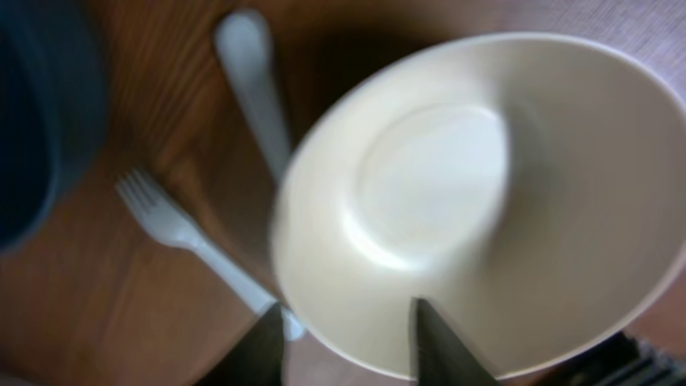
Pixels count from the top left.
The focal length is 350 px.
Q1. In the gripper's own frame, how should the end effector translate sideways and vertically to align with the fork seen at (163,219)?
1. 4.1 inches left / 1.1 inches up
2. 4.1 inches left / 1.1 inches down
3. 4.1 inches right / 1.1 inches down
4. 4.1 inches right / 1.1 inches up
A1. 2

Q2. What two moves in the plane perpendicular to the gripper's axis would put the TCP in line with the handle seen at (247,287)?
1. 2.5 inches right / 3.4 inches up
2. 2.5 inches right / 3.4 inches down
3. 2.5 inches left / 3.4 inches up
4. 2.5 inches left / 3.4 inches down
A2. 4

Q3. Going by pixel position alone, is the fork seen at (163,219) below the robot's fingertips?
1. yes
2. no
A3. 2

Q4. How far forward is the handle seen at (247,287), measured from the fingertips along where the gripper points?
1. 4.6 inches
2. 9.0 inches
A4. 1

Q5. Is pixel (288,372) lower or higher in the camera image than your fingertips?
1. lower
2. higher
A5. 1

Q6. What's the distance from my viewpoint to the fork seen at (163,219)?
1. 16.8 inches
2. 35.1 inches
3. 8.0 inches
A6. 3

